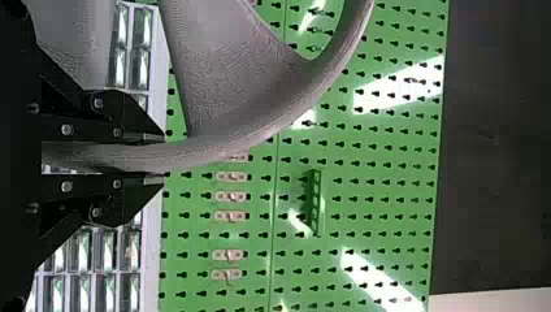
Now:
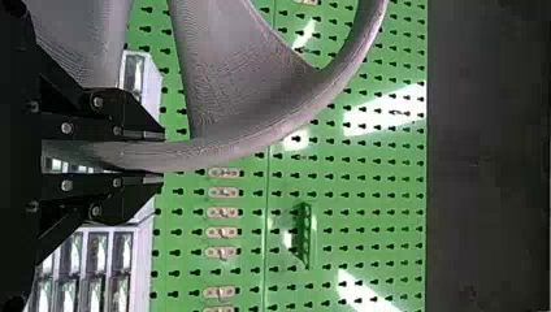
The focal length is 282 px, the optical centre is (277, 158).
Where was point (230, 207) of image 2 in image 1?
[239, 172]
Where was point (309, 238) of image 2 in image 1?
[318, 205]
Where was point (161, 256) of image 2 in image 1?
[171, 218]
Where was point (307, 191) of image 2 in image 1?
[316, 158]
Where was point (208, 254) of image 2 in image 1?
[217, 217]
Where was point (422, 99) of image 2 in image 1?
[440, 67]
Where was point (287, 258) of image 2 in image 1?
[295, 224]
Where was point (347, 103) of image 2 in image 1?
[361, 69]
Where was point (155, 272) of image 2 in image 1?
[164, 233]
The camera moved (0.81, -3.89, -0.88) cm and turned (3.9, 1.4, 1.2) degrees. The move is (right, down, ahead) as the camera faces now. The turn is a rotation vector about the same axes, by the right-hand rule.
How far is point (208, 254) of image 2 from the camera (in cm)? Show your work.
Match in image 1: (217, 217)
Lens distortion: small
Without the rotation = (217, 217) rotated by (-3.9, -1.4, -1.2) degrees = (210, 239)
Shift in y = 239 - 254 = -15 px
Pixels from centre = 239 - 158 = 81 px
Depth = (focal length · move down - pixels from centre · move ahead) / shift = (282 · (-3.89) - 81 · (-0.88)) / (-15) = (-1096.98 - (-71.28)) / (-15) = -1025.7 / (-15) = 68.4 cm
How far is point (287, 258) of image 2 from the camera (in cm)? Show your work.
Match in image 1: (295, 224)
Lens distortion: small
Without the rotation = (295, 224) rotated by (-3.9, -1.4, -1.2) degrees = (290, 244)
Shift in y = 244 - 258 = -14 px
Pixels from centre = 244 - 158 = 86 px
Depth = (focal length · move down - pixels from centre · move ahead) / shift = (282 · (-3.89) - 86 · (-0.88)) / (-14) = (-1096.98 - (-75.68)) / (-14) = -1021.3 / (-14) = 73.0 cm
